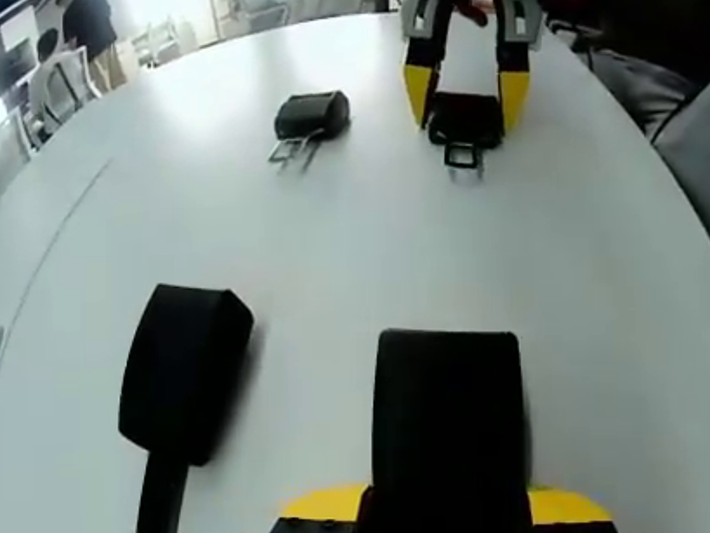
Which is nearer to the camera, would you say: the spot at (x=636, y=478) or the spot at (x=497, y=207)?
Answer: the spot at (x=636, y=478)
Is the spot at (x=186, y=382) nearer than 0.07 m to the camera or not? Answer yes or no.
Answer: no
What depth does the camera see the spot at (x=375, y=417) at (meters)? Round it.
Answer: around 0.11 m
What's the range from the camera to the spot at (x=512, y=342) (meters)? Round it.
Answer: around 0.11 m
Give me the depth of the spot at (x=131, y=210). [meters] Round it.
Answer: around 0.26 m
